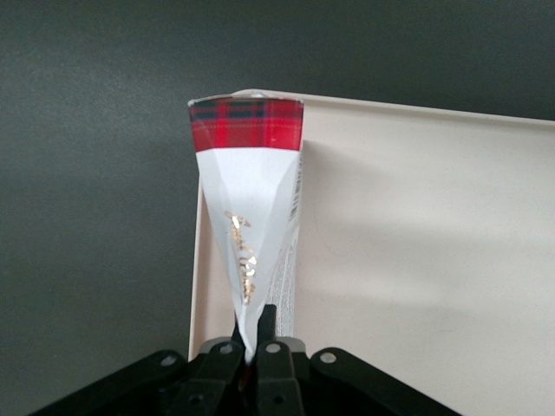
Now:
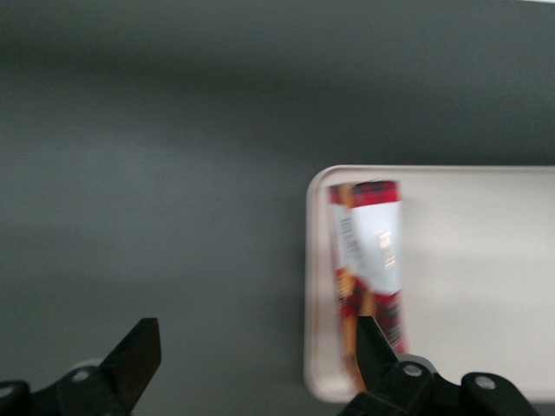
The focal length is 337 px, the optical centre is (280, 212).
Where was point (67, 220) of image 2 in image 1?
out of view
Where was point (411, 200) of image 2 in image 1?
[370, 159]
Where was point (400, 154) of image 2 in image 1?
[360, 84]
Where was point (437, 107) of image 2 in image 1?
[428, 12]
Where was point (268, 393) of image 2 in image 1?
out of view
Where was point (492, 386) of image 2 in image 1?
on the gripper
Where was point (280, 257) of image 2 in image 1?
[159, 230]
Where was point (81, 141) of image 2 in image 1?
out of view
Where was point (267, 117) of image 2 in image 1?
[150, 0]
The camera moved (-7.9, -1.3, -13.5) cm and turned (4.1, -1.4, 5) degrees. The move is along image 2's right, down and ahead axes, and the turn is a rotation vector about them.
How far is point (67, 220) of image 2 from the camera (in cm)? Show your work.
In image 1: out of view, so can't triangulate
Depth ≈ 37.3 cm
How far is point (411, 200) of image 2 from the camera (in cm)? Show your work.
In image 1: (370, 159)
Lens distortion: small
With the camera's turn undone = (370, 159) rotated by (-4.1, 1.4, -5) degrees = (374, 175)
Shift in x = 374 - 411 = -37 px
Pixels from centre = 374 - 280 = 94 px
Depth = (focal length · move right - pixels from centre · move ahead) / shift = (337 · (-7.9) - 94 · (-13.5)) / (-37) = (-2662.3 - (-1269)) / (-37) = -1393.3 / (-37) = 37.7 cm
